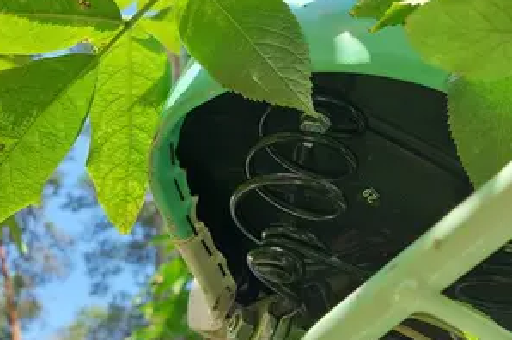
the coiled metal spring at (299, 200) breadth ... 5.0 centimetres
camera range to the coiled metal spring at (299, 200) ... 70.4 centimetres
